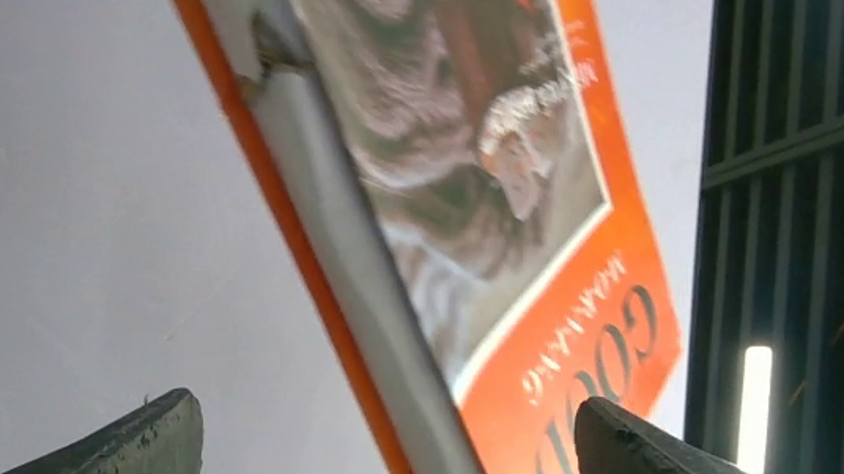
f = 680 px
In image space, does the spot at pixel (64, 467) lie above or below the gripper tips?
below
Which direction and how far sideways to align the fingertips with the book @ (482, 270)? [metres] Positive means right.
0.028
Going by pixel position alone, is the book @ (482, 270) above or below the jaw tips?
above
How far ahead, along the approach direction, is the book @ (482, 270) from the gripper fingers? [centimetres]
5.9
